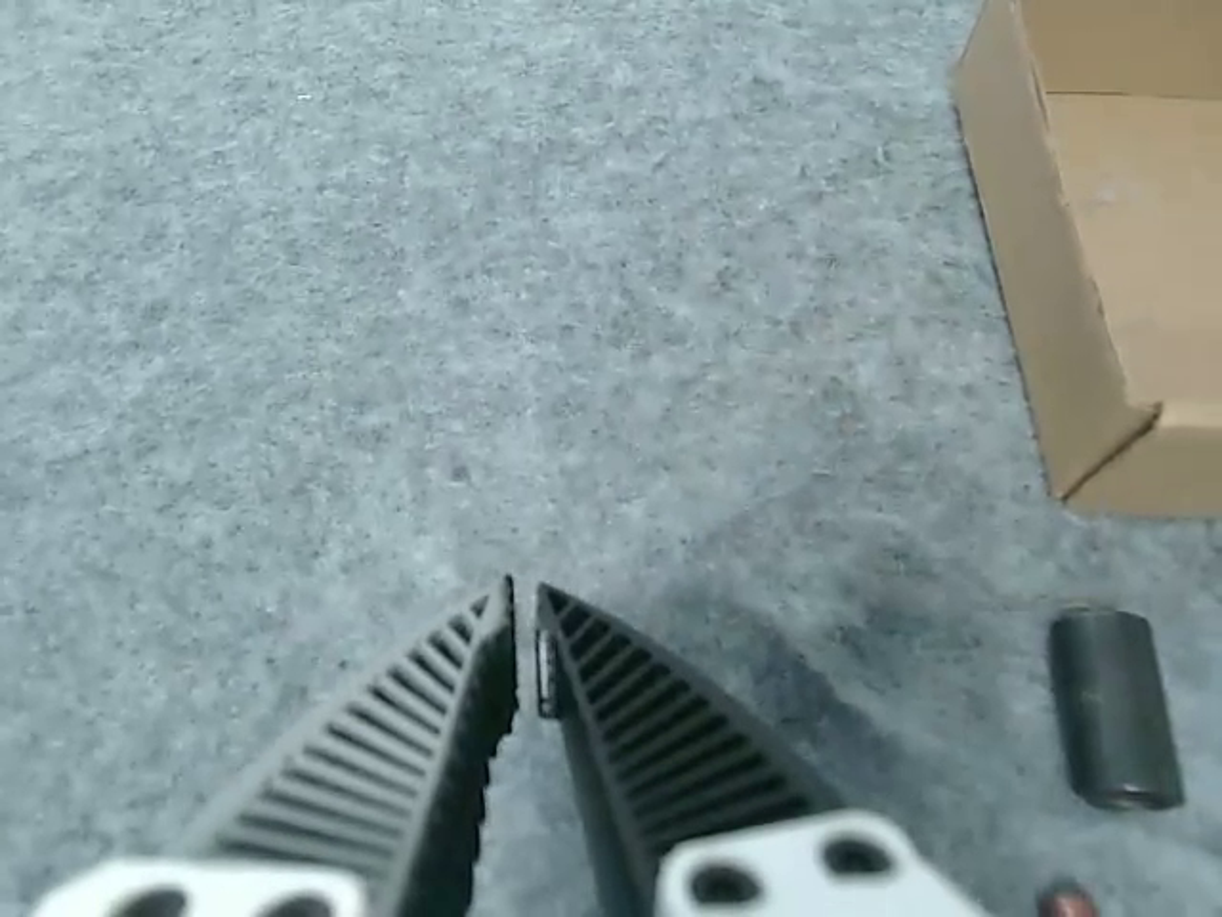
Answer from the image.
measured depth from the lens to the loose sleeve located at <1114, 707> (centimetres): 16.3
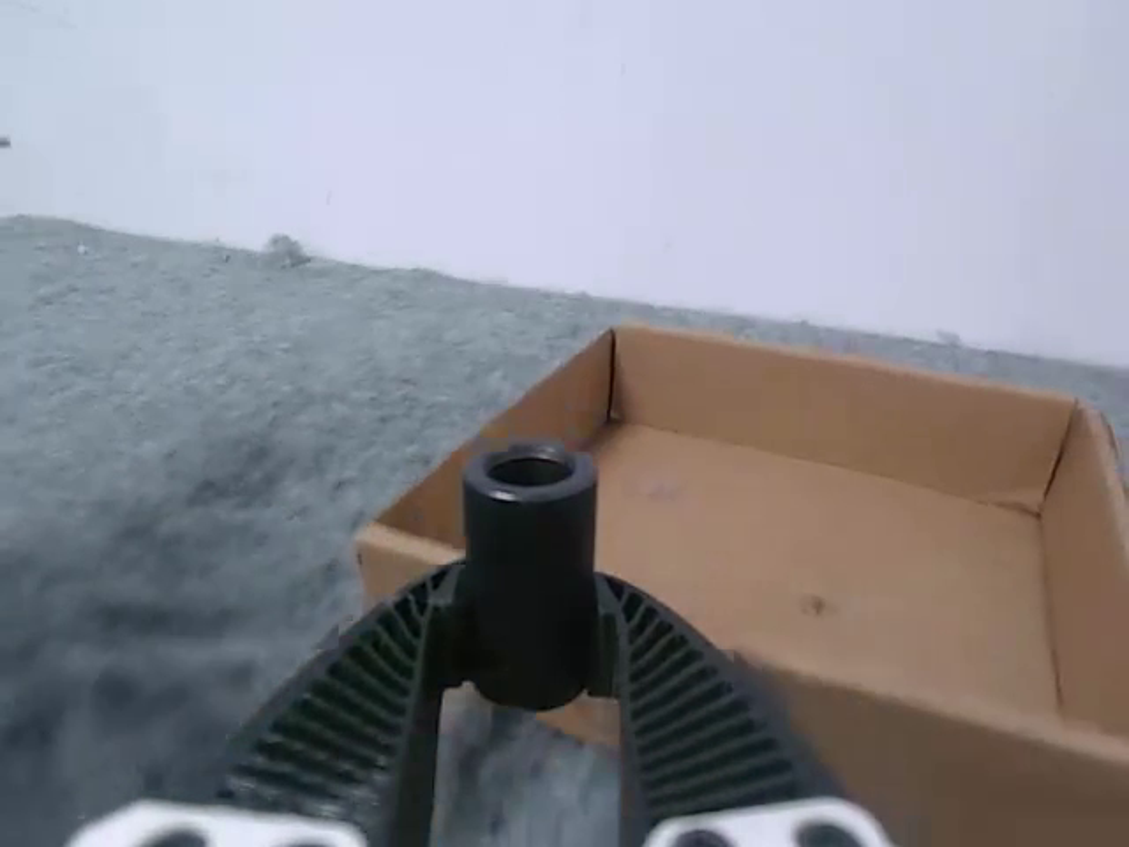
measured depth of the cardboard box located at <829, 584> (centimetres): 25.4
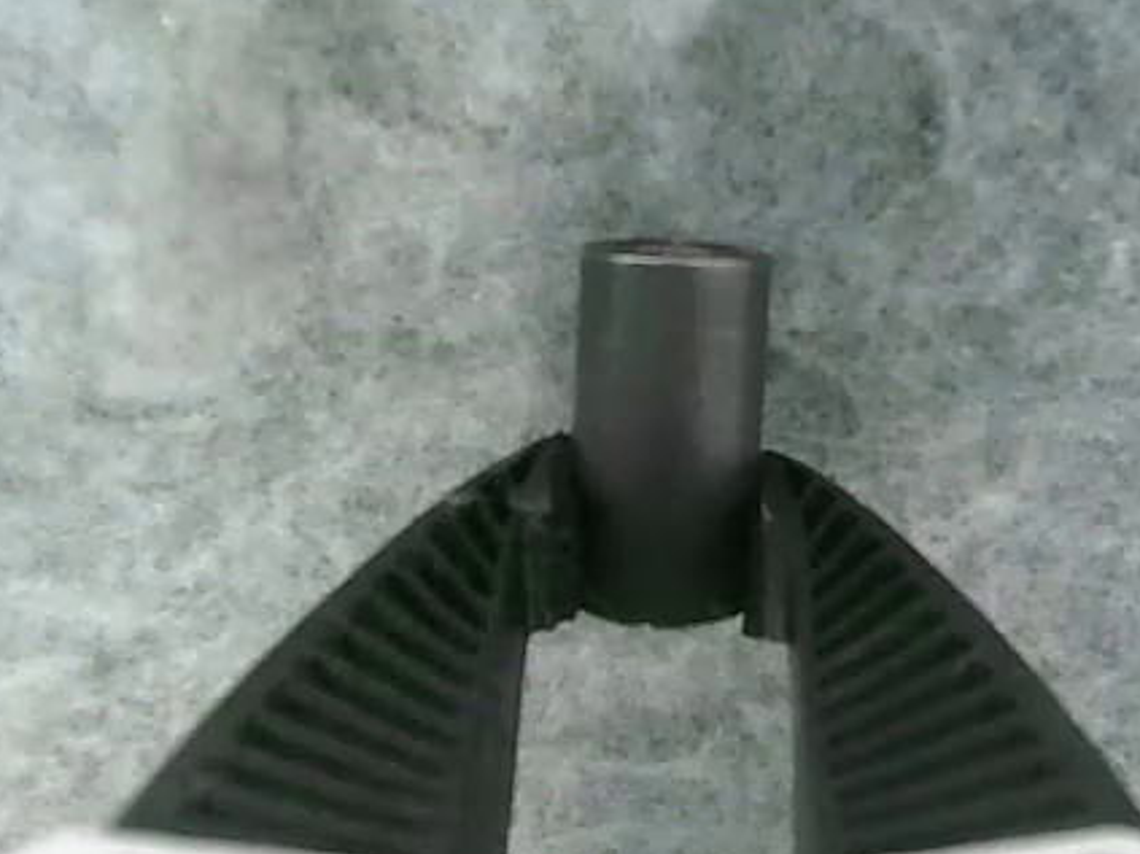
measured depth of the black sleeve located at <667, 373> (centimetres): 11.5
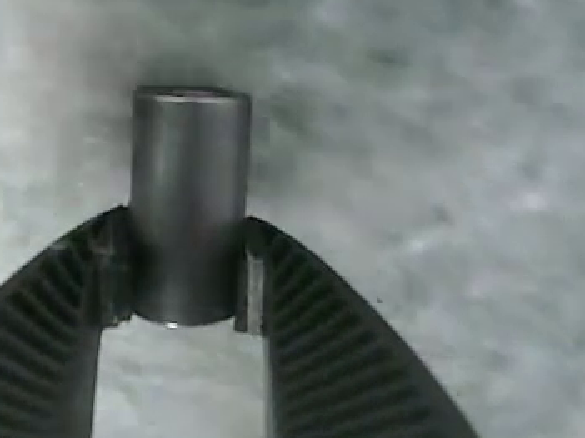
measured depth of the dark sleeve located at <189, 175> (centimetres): 11.4
